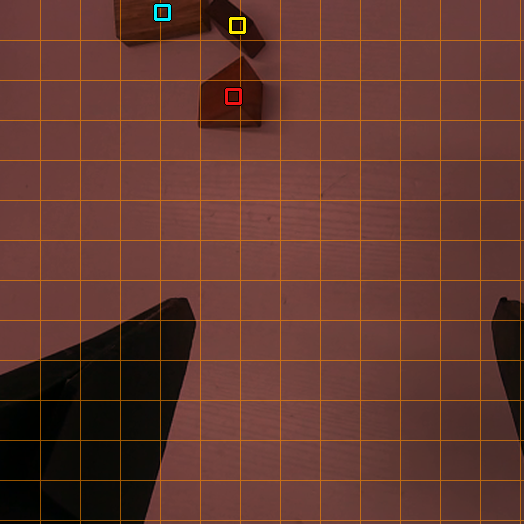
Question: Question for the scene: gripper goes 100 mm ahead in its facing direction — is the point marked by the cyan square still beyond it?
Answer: Yep.

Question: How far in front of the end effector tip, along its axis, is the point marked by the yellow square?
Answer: About 210 mm.

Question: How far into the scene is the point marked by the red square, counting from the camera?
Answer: About 295 mm.

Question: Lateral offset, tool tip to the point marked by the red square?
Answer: 62 mm to the left.

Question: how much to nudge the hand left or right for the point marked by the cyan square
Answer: 114 mm to the left.

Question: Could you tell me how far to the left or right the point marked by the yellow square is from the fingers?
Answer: 61 mm to the left.

